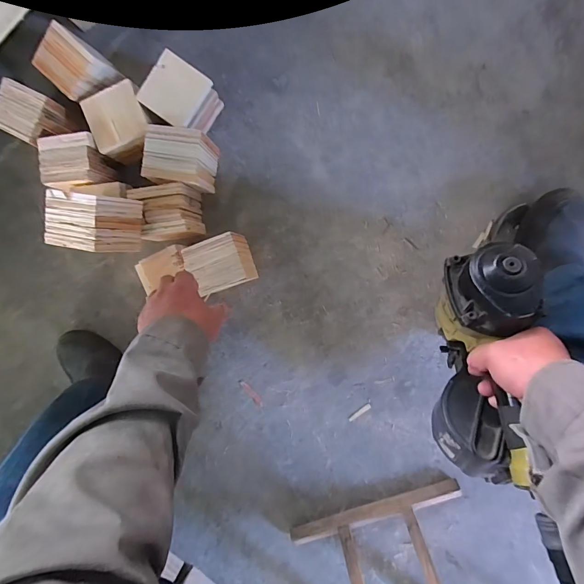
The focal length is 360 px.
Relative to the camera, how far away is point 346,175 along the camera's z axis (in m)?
0.63

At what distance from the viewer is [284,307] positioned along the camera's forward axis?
2.150 feet

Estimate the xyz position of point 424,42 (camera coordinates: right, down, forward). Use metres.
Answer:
(0.221, -0.415, 0.606)

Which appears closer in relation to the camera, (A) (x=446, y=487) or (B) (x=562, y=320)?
(B) (x=562, y=320)

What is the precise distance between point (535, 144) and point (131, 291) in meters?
0.75

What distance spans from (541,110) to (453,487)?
63.3 centimetres

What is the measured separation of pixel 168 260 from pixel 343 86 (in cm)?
42.1

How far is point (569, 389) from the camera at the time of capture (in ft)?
1.03

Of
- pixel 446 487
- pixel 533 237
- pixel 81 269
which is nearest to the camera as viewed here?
pixel 533 237

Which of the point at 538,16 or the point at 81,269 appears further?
the point at 81,269

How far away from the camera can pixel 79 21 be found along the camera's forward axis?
67.4cm

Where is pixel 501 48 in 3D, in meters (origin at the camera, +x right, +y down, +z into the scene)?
(0.342, -0.396, 0.591)

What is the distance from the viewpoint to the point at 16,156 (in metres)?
0.75

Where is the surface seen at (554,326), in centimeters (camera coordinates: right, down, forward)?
(32.7, 4.3, 45.1)

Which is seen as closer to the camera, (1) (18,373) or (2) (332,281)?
(2) (332,281)

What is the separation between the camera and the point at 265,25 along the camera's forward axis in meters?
0.63

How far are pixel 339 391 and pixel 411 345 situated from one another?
0.495 ft

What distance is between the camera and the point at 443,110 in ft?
1.99

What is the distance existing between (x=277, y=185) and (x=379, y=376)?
0.39 meters

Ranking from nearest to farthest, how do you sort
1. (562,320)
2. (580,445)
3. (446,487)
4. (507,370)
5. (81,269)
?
(580,445) → (507,370) → (562,320) → (446,487) → (81,269)

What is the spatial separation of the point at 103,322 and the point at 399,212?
23.70 inches

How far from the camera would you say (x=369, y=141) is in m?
0.62

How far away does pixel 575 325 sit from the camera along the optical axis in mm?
435
